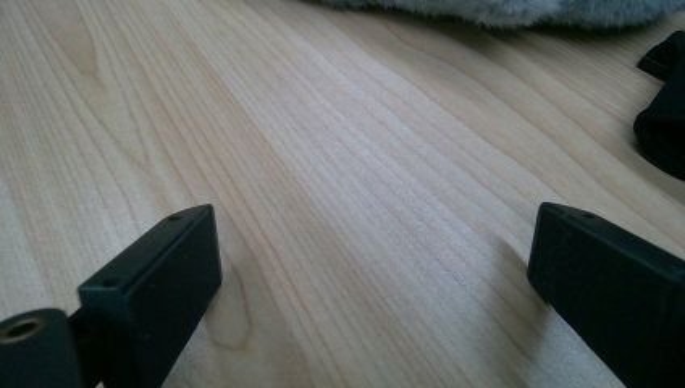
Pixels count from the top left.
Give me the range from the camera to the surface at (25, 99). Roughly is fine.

approx. 13 centimeters

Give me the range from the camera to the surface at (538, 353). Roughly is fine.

approx. 9 centimeters

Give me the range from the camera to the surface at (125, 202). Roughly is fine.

approx. 11 centimeters

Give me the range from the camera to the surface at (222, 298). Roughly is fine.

approx. 10 centimeters

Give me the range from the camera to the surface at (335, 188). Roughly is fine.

approx. 11 centimeters

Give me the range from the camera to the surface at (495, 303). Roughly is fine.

approx. 10 centimeters

